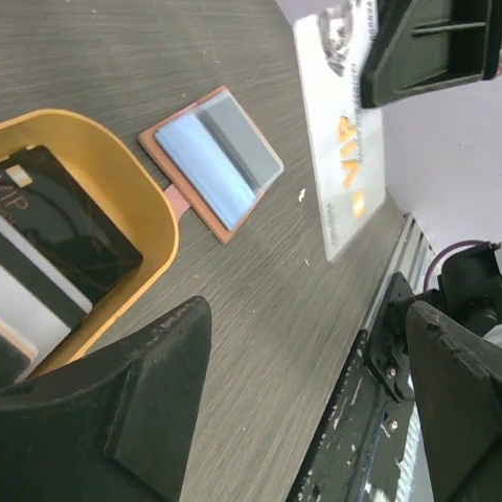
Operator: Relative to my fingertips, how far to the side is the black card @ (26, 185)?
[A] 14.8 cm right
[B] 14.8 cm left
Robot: [B] 14.8 cm left
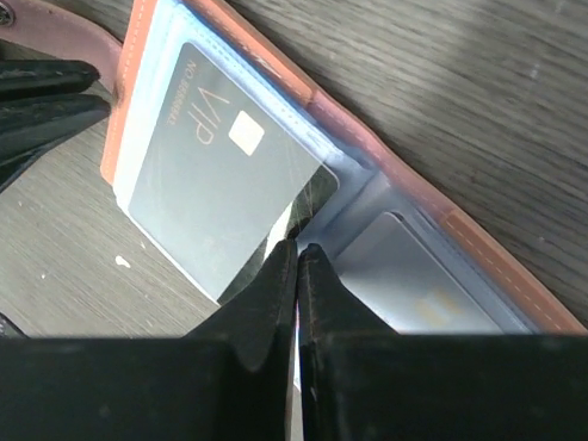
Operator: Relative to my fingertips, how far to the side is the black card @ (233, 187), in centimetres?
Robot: 1.8 cm left
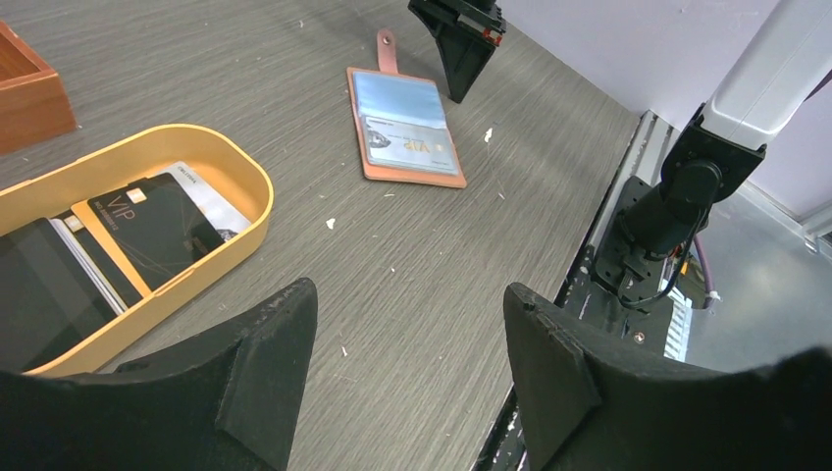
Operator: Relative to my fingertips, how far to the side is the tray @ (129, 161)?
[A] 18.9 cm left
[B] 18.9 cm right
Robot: [A] 18.9 cm left
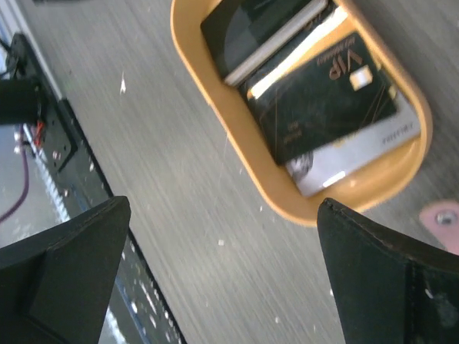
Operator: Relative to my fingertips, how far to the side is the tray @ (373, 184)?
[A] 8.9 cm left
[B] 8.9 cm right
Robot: [B] 8.9 cm right
